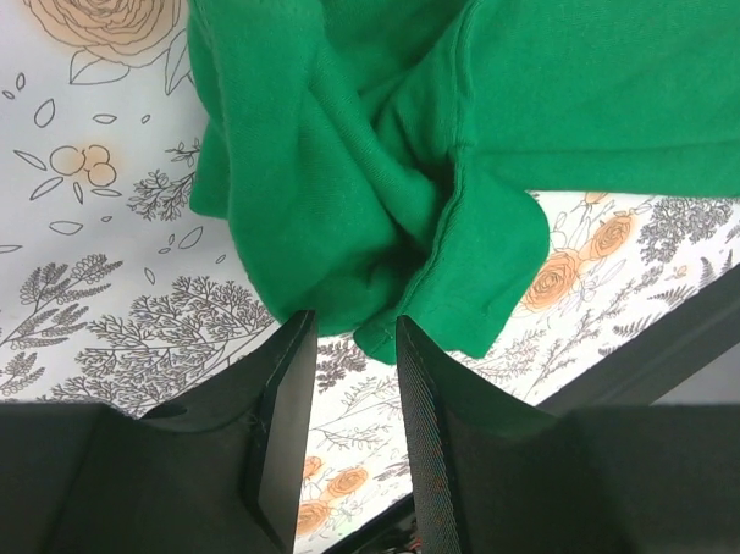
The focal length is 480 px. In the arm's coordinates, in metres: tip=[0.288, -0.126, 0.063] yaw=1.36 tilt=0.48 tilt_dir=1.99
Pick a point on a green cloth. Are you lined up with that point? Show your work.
Green cloth: at (388, 105)
Going straight down, the gripper lands at: (335, 295)
Gap right in the image ≈ 0.026 m
Gap up in the image ≈ 0.056 m
Image right, in the arm's axes = (cos(yaw), sin(yaw)) = (cos(1.36), sin(1.36)) = (0.209, 0.978)
Image up, in the arm's axes = (-sin(yaw), cos(yaw)) = (-0.978, 0.209)
Move = gap right × image right + gap up × image up = 0.026 × (0.209, 0.978) + 0.056 × (-0.978, 0.209) = (-0.049, 0.037) m
New position = tip + move = (0.288, -0.126) + (-0.049, 0.037) = (0.239, -0.089) m
Distance to move = √((-0.049)² + 0.037²) = 0.061 m
Lined up (within 0.02 m)? 0.061 ≥ 0.02, so no
